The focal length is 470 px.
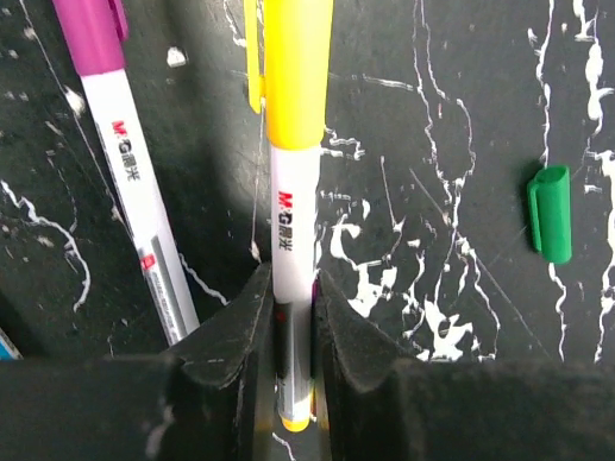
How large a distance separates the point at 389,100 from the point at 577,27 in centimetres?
7.8

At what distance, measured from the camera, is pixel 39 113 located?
109mm

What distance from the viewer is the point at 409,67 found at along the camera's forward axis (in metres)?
0.142

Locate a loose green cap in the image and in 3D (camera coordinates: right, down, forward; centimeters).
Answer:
[548, 210], at (9.2, -0.8, 17.8)

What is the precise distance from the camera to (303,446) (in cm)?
18.7

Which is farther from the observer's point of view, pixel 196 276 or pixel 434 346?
pixel 434 346

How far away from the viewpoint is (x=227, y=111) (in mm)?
126

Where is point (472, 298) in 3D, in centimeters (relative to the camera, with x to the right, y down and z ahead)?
(6.8, 2.8, 19.3)

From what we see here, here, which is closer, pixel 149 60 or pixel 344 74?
pixel 149 60

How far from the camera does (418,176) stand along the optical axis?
159mm

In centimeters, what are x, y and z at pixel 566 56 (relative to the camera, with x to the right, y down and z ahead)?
(9.3, -6.2, 16.4)

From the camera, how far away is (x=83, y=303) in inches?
5.15

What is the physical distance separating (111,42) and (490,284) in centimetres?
16.4

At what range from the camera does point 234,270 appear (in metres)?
0.146

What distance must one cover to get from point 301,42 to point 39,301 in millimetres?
103

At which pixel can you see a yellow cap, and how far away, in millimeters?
(293,36), 70 millimeters

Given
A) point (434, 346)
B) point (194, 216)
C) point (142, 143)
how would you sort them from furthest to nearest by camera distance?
point (434, 346) → point (194, 216) → point (142, 143)

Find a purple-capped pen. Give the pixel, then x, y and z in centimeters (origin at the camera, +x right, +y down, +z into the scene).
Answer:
(125, 153), at (-4.4, -1.8, 11.0)

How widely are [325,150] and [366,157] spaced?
1.5cm

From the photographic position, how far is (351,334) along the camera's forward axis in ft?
0.293
